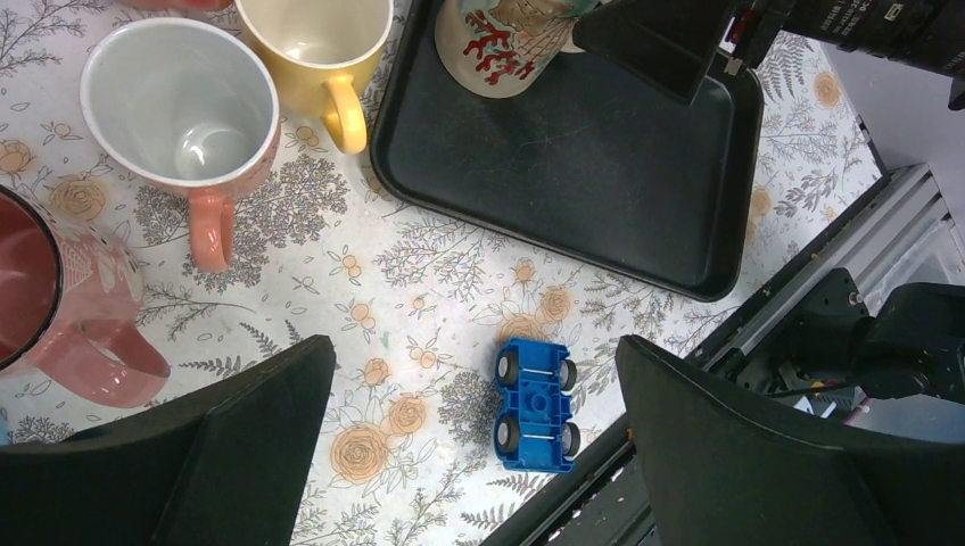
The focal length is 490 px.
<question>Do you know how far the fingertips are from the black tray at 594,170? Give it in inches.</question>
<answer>12.4 in</answer>
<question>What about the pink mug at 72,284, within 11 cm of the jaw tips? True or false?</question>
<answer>false</answer>
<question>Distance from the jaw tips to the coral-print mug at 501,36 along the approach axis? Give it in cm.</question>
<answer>26.4 cm</answer>
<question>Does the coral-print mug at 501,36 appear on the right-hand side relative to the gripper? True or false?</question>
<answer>true</answer>
